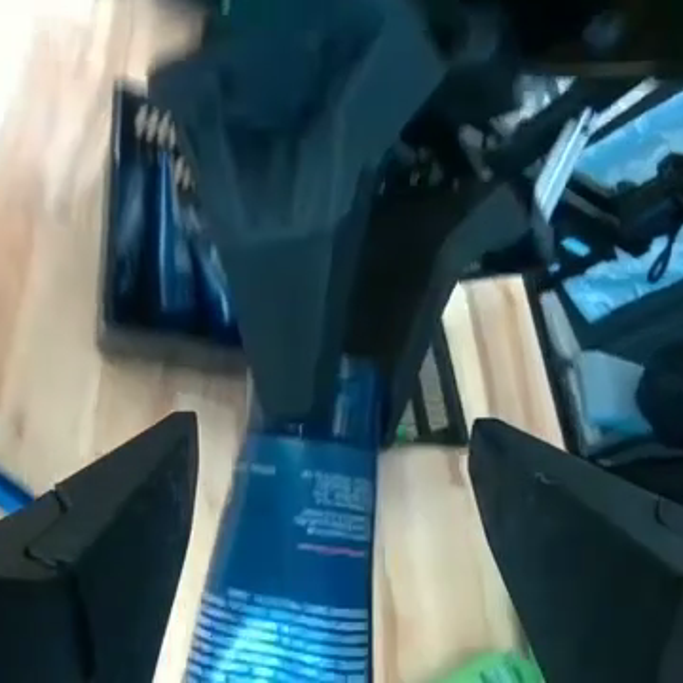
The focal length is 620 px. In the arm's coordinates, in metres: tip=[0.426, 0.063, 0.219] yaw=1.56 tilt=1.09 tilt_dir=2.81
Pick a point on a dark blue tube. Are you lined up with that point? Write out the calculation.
Dark blue tube: at (283, 617)
Where the gripper would land if lowered straight down: (294, 483)
Gap right in the image ≈ 0.003 m
Gap up in the image ≈ -0.023 m
Image right, in the arm's axes = (cos(yaw), sin(yaw)) = (cos(1.56), sin(1.56)) = (0.011, 1.000)
Image up, in the arm's axes = (-sin(yaw), cos(yaw)) = (-1.000, 0.011)
Move = gap right × image right + gap up × image up = 0.003 × (0.011, 1.000) + (-0.023) × (-1.000, 0.011) = (0.023, 0.003) m
Goal = tip + move = (0.426, 0.063) + (0.023, 0.003) = (0.449, 0.066) m
Length of the move = √(0.023² + 0.003²) = 0.023 m
Lined up (within 0.02 m)? 0.023 ≥ 0.02, so no
